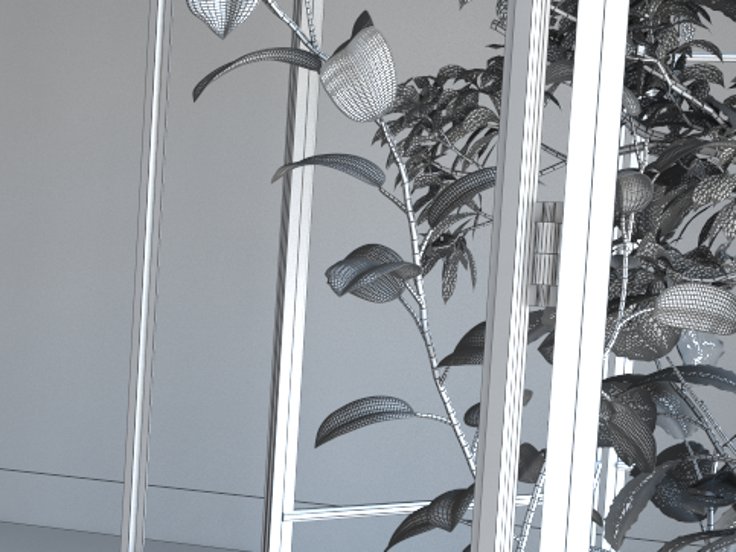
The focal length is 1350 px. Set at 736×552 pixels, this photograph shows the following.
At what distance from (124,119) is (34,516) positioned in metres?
2.39

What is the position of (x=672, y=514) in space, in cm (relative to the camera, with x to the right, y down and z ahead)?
(60, 47, 270)

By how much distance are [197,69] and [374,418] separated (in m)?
6.22

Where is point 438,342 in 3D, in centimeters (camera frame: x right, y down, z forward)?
(37, 36, 734)

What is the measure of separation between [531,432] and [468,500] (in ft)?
18.8

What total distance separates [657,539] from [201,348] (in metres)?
2.67

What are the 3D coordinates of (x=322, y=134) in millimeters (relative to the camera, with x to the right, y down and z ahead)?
(-256, -774, 7483)

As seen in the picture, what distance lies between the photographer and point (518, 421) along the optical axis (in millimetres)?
1437

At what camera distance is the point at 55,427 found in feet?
25.6

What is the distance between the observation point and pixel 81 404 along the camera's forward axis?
306 inches

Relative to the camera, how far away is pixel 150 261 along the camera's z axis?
2.06 m

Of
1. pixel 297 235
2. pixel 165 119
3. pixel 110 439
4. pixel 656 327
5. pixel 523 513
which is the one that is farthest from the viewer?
pixel 110 439

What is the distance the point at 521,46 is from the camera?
1431 mm

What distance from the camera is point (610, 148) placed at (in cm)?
140

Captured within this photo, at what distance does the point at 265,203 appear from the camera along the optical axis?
24.8 ft

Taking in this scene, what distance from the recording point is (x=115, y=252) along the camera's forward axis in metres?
7.73

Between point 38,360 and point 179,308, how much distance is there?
3.05ft

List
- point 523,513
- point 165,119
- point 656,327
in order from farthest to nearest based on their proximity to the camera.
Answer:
point 523,513
point 656,327
point 165,119

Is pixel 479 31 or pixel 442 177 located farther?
pixel 479 31

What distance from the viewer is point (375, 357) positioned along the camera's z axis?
741 centimetres

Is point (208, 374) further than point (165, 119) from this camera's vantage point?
Yes

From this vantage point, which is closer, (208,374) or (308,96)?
(308,96)

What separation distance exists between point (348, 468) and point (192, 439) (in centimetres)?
92
